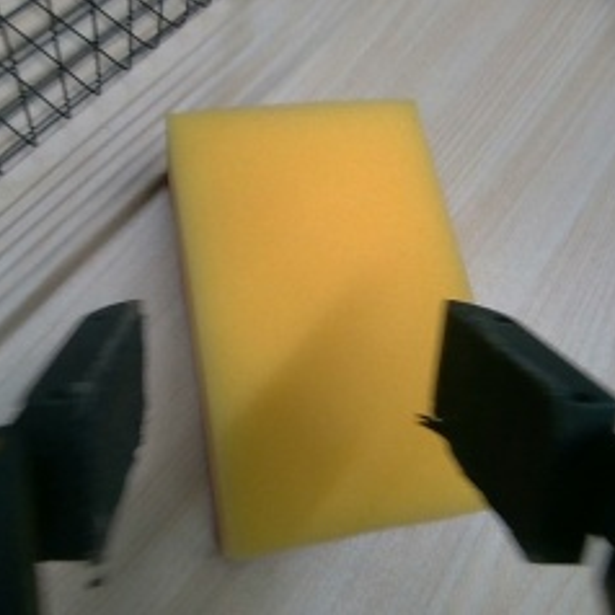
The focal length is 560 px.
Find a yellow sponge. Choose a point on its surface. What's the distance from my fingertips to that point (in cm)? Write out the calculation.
Where the fingertips would meet: pixel (293, 337), depth ≈ 11.2 cm
Yellow sponge: pixel (324, 270), depth ≈ 13.9 cm
Forward = object depth - fingertip depth = 13.9 - 11.2 = 2.7 cm
Right of the fingertips ≈ 1.0 cm
Down from the fingertips ≈ -1.5 cm
Distance = √(forward² + right² + down²) = √(2.7² + 1.0² + (-1.5)²) = 3.2 cm
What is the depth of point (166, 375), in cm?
15.2
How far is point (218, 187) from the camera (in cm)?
14.1
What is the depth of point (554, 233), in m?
0.187
